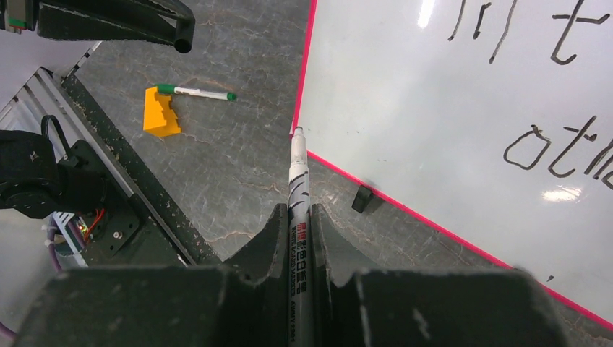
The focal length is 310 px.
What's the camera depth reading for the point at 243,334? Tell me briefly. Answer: I'd estimate 1.3 inches.
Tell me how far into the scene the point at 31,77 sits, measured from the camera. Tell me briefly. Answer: Maybe 22.8 inches.
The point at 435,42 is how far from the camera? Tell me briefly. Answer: 9.0 inches, roughly.
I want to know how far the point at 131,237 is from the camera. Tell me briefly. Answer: Around 16.6 inches.
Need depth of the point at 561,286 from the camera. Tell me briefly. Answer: Maybe 9.9 inches.
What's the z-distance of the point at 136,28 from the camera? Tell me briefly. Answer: Somewhere near 7.8 inches.
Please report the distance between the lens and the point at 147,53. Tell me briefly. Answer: I'd estimate 19.9 inches.
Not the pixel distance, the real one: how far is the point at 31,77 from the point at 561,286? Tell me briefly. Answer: Close to 33.0 inches.
